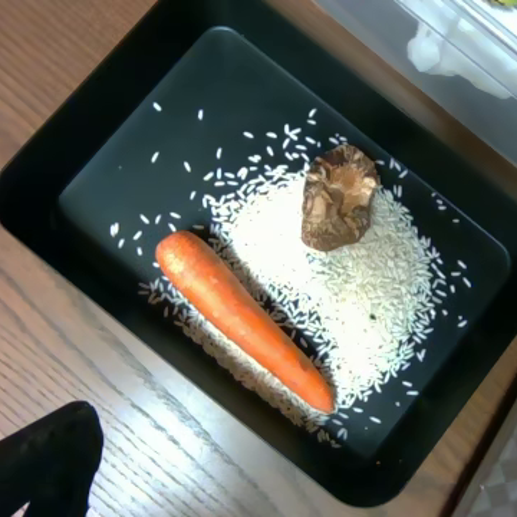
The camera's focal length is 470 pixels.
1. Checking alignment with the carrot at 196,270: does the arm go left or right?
Left
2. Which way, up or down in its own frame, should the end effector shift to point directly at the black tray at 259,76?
Up
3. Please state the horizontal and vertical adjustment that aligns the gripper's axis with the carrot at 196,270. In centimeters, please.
Left: 6.8 cm / down: 4.5 cm
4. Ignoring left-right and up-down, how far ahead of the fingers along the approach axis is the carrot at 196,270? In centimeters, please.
15.3 cm
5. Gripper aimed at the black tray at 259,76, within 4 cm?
No
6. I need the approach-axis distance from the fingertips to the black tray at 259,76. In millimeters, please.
247 mm
